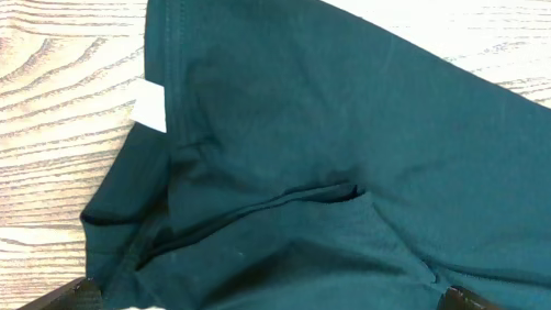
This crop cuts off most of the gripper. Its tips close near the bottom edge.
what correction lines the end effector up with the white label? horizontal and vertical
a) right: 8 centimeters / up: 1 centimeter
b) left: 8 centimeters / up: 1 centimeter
b)
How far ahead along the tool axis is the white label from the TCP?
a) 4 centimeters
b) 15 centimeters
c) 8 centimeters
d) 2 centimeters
b)
